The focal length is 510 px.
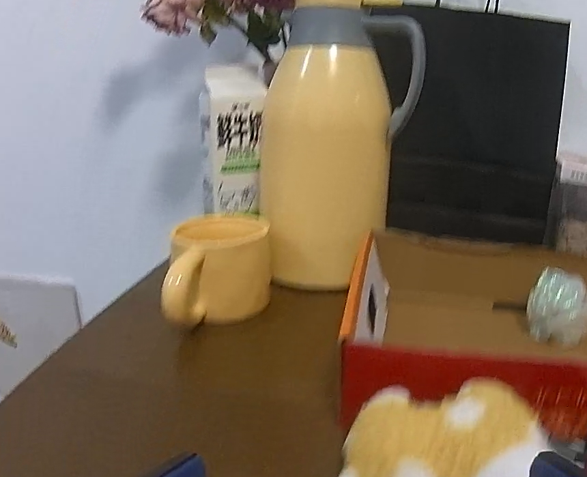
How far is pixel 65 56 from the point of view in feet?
2.729

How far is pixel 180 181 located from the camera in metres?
0.842

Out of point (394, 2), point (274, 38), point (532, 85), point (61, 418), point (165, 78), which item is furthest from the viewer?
point (165, 78)

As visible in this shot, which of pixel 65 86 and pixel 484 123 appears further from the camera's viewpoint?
pixel 65 86

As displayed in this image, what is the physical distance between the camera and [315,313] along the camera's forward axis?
0.479 m

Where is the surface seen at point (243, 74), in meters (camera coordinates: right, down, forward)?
(-0.067, -0.209, 0.625)

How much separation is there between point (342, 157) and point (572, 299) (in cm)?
25.5

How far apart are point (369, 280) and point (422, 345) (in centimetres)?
7.5

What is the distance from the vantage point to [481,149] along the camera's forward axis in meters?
0.599

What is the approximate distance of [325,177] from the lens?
502 mm

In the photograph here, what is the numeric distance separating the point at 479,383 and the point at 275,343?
0.197 m

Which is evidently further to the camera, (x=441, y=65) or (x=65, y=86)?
(x=65, y=86)

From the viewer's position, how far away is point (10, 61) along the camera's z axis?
86.4 cm

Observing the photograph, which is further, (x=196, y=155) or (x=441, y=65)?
(x=196, y=155)

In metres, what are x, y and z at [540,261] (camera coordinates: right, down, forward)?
(0.242, 0.017, 0.462)

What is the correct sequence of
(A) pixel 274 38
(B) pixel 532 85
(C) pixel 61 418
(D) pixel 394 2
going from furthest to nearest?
(A) pixel 274 38
(B) pixel 532 85
(D) pixel 394 2
(C) pixel 61 418

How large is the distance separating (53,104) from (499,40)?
759 mm

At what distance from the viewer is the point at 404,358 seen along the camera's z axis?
10.91 inches

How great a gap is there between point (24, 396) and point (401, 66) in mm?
544

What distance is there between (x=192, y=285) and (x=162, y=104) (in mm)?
484

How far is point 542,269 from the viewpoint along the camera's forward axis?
464mm

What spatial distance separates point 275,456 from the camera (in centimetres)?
29.2

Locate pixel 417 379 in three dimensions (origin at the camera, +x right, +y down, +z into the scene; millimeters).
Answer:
(71, 81, 280)
